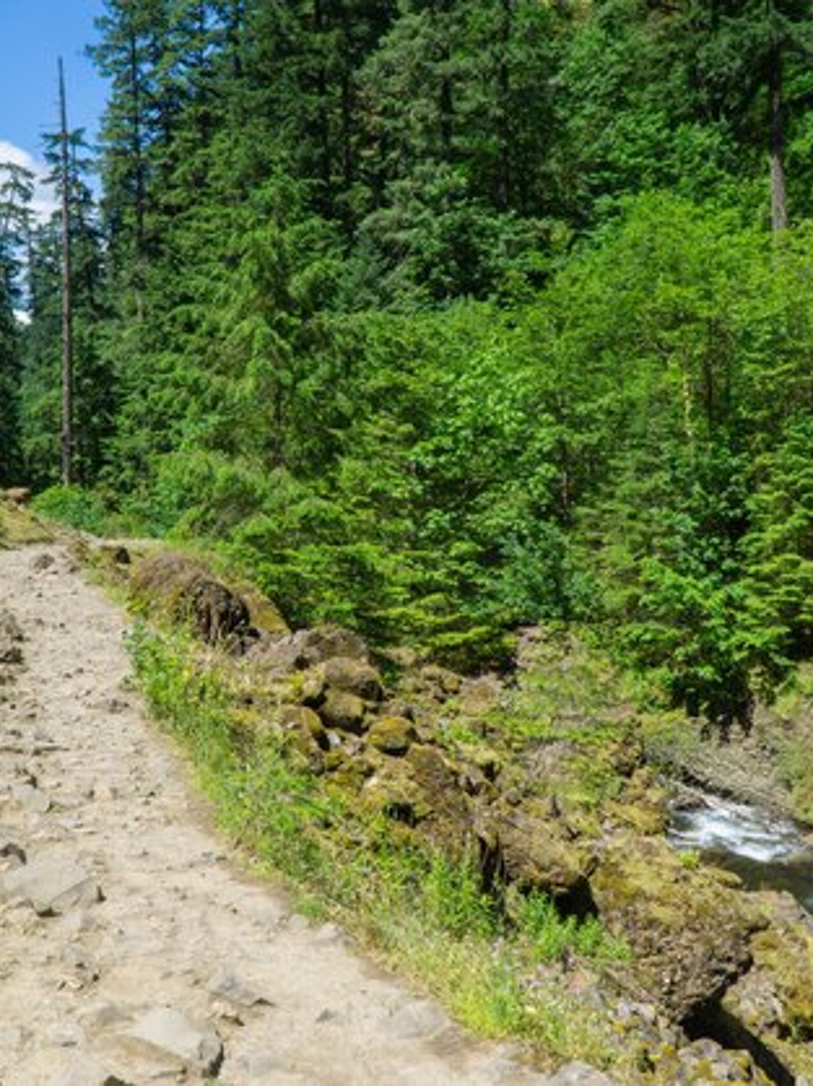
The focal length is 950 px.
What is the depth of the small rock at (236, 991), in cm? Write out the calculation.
Endpoints: (216, 971), (268, 1007)
Physical span ≈ 35.4 cm
Span in pixels = sqrt((268 - 216)^2 + (1007 - 971)^2) = 63 px
Distance = focal length * physical span / span in pixels = 950 * 35.4 / 63 = 533.8 cm
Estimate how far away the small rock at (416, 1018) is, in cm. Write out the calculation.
Endpoints: (384, 1020), (450, 1021)
Physical span ≈ 36.0 cm
Span in pixels = sqrt((450 - 384)^2 + (1021 - 1020)^2) = 66 px
Distance = focal length * physical span / span in pixels = 950 * 36.0 / 66 = 518.2 cm
